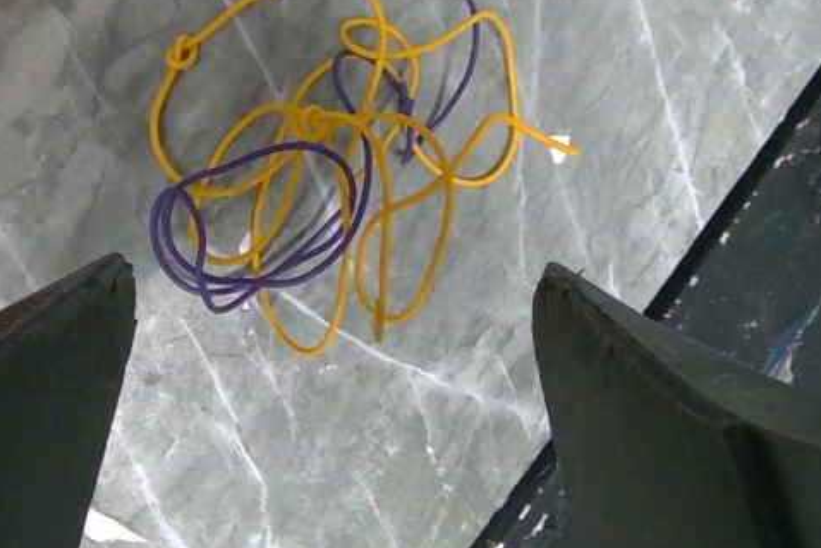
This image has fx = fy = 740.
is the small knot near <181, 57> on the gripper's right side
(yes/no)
no

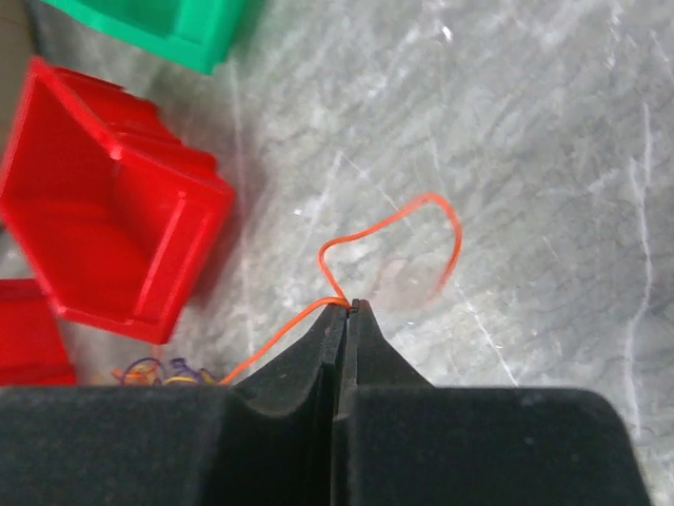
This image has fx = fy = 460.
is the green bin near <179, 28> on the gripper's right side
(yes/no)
no

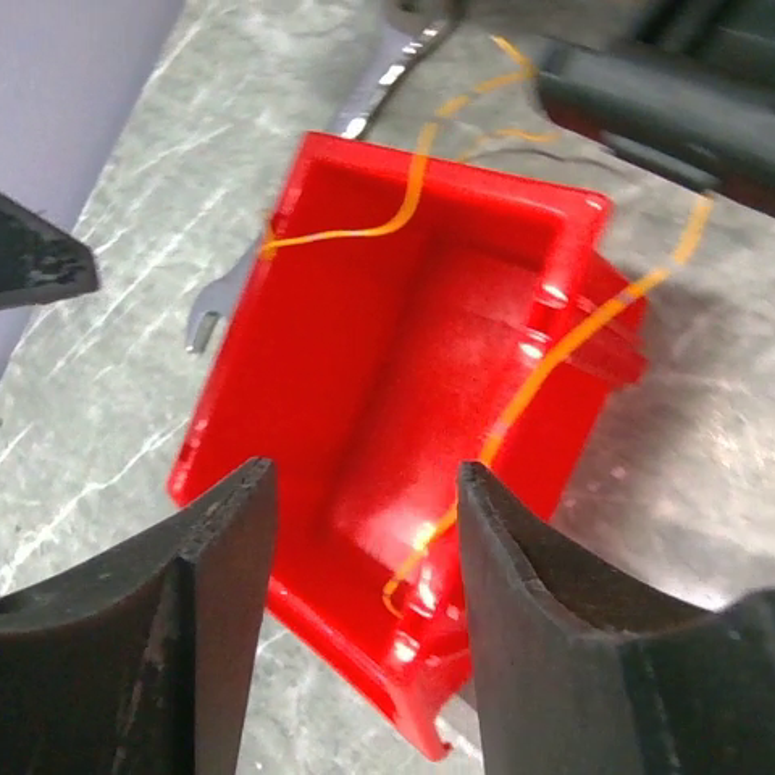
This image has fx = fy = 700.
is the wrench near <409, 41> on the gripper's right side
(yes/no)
yes

